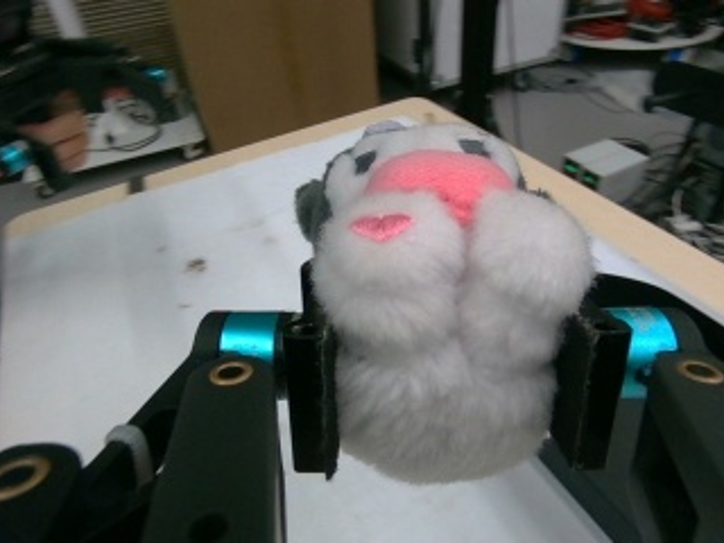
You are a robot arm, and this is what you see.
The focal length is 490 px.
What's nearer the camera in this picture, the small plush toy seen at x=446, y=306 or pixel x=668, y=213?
The small plush toy seen at x=446, y=306

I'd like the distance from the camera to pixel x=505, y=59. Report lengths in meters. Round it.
2.30 m

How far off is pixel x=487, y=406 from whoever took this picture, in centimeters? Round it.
7 cm

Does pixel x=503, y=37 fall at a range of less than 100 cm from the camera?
No

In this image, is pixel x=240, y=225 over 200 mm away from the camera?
Yes

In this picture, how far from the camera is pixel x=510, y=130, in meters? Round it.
2.07 m

